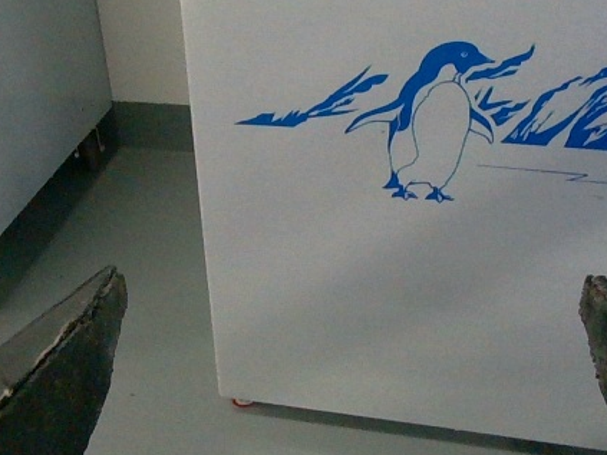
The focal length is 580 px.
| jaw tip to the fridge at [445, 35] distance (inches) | 11.8 |
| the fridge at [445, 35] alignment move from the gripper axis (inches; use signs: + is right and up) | [3.3, -1.5] |
